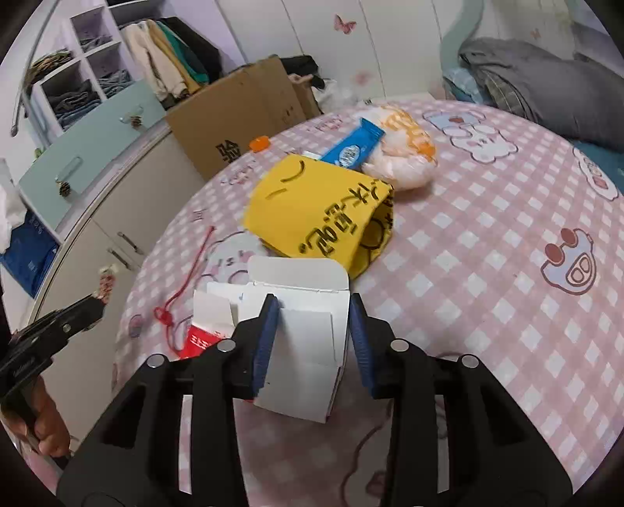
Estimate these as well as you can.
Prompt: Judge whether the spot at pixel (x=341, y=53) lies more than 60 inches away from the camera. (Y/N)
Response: N.

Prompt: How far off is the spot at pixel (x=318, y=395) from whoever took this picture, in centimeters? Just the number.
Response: 9.4

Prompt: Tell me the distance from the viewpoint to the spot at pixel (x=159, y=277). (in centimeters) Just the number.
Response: 21.7

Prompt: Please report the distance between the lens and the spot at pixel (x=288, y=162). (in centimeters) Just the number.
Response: 15.8

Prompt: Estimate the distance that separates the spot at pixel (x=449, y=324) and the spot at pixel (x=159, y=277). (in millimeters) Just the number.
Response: 261

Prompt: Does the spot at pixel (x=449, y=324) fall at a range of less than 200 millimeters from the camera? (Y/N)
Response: Y.

